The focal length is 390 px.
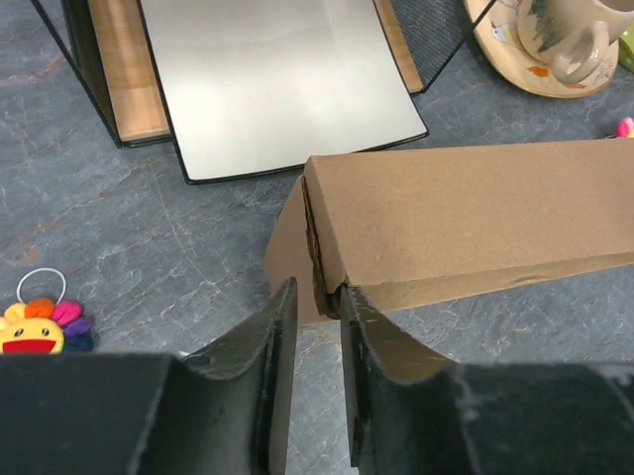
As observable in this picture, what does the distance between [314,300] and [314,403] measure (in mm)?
180

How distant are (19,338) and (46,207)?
4.00 inches

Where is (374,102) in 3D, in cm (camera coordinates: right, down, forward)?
(4.7, -12.4, 35.2)

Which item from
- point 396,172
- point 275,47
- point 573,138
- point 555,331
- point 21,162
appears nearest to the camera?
point 396,172

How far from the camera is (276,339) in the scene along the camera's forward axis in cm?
9.3

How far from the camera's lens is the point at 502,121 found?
420 mm

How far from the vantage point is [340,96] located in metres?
0.349

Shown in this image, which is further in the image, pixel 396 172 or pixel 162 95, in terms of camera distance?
pixel 162 95

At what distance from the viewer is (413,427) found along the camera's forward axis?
0.154 ft

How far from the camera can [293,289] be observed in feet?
0.447

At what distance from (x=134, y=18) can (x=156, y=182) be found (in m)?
0.150

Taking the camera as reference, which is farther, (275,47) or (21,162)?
(275,47)

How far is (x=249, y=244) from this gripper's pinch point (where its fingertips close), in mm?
190

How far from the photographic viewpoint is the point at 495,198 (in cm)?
16.9

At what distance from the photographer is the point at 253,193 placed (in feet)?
1.115

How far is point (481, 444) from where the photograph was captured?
30 millimetres

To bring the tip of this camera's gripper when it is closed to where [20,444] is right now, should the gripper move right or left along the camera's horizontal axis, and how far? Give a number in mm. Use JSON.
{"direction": "left", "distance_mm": 22}

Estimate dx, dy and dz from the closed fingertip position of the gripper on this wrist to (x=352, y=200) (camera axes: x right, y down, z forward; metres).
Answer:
(0.013, -0.034, 0.006)

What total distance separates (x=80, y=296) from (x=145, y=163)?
117mm

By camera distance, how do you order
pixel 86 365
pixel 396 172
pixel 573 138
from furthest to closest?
pixel 573 138 > pixel 396 172 > pixel 86 365

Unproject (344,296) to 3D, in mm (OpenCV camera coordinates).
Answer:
(7, 19, 130)

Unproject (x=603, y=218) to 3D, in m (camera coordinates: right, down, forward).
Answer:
(0.129, -0.009, 0.177)

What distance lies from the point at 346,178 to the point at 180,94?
21.8 centimetres

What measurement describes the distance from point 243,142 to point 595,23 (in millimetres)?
348

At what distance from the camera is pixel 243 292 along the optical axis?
318 millimetres

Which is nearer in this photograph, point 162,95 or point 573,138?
point 162,95

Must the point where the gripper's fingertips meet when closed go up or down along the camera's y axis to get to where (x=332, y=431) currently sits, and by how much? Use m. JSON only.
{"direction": "down", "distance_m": 0.136}
